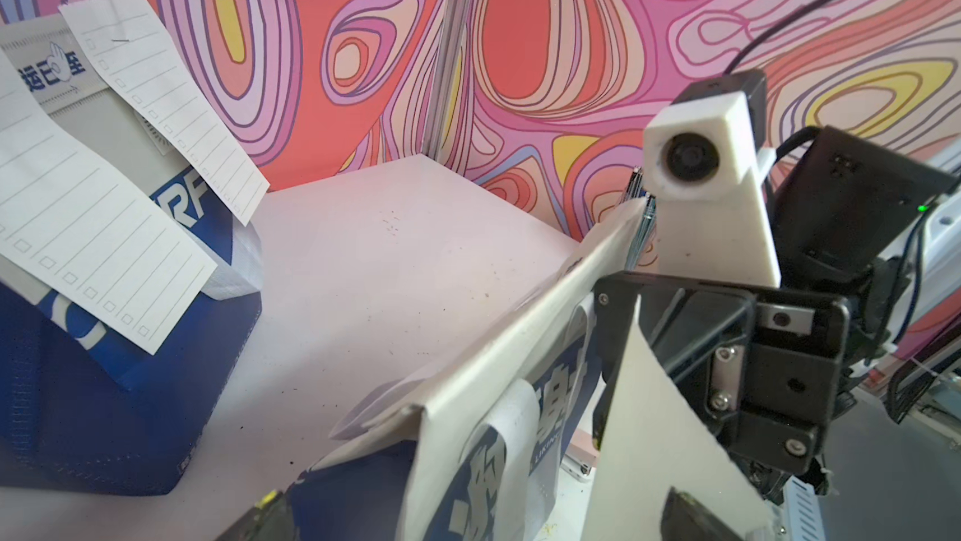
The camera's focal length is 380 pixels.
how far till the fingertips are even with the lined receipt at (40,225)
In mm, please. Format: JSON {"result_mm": 106}
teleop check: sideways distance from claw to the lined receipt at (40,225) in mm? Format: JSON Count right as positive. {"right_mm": -199}
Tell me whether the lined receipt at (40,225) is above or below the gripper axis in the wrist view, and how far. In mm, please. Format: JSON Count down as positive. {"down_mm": -39}
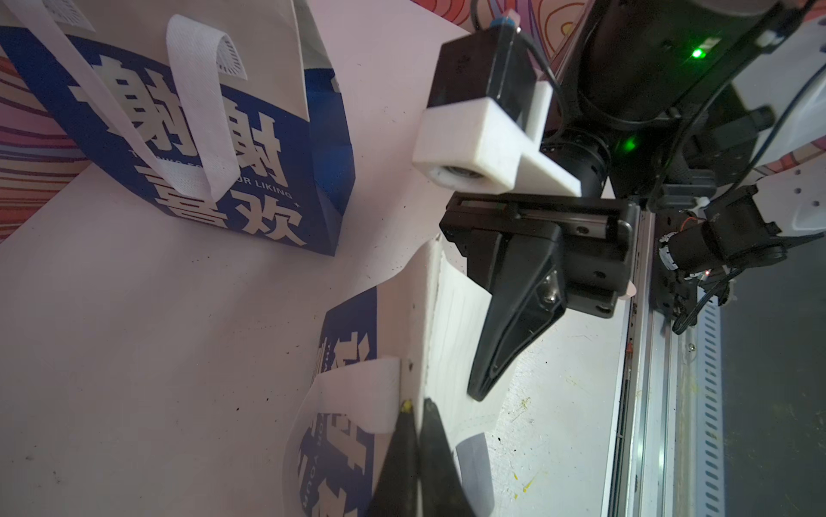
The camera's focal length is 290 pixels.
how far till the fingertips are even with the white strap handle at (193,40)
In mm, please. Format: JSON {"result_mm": 116}
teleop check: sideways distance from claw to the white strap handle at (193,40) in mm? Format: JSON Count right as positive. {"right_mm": -113}
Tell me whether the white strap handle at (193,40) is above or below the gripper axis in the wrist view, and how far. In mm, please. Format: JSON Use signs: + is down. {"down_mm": -113}
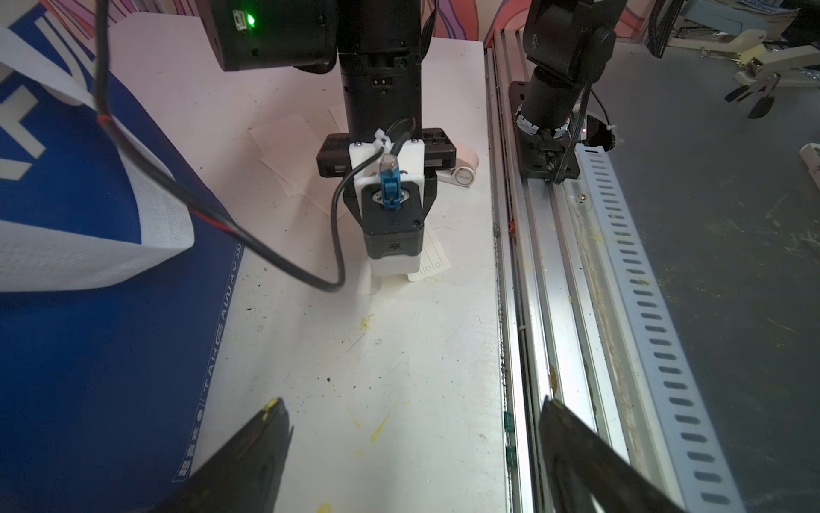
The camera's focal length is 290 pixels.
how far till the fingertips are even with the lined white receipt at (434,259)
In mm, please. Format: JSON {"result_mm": 191}
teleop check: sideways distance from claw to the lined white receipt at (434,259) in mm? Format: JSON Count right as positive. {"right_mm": 23}
